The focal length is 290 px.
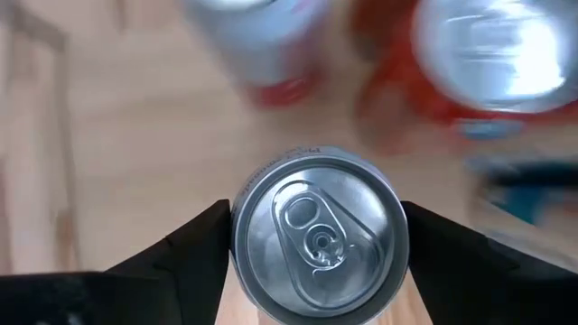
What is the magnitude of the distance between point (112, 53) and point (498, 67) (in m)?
0.258

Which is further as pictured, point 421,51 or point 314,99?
point 314,99

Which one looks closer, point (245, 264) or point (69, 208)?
point (245, 264)

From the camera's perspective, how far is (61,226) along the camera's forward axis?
26.9 centimetres

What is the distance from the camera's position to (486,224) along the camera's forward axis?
0.194 m

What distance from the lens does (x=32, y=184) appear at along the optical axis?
27.2 centimetres

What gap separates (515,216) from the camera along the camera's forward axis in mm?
168

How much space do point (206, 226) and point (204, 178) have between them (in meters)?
0.149

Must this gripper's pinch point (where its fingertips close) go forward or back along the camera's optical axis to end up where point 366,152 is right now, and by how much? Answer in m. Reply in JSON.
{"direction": "forward", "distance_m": 0.109}

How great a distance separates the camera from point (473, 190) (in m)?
0.213

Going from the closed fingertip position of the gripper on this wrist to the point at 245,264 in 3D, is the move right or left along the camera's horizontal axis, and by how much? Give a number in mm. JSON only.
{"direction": "left", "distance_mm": 26}

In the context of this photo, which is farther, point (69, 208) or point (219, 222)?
point (69, 208)

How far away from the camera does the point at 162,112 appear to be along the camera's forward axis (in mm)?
227

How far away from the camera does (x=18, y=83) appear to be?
0.914 ft

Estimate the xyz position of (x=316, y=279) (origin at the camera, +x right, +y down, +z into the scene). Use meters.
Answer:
(0.007, 0.037, 0.091)

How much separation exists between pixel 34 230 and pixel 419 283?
33.6 cm

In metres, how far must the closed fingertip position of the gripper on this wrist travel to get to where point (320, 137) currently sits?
0.118

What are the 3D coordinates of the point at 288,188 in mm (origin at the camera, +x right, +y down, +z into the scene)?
(-2, 8, 93)

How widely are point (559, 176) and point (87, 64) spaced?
327 millimetres

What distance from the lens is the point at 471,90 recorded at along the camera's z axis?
0.096 meters

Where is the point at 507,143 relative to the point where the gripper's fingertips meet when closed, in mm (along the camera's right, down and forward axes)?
(106, -29, 50)

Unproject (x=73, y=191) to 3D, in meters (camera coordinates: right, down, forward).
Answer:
(-0.173, 0.023, 0.226)

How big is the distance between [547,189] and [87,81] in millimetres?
320

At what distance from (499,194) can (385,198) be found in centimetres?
14.4

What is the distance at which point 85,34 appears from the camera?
0.915 ft

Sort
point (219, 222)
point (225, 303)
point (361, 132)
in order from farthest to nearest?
point (225, 303)
point (361, 132)
point (219, 222)

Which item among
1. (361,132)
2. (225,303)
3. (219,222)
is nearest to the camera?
(219,222)
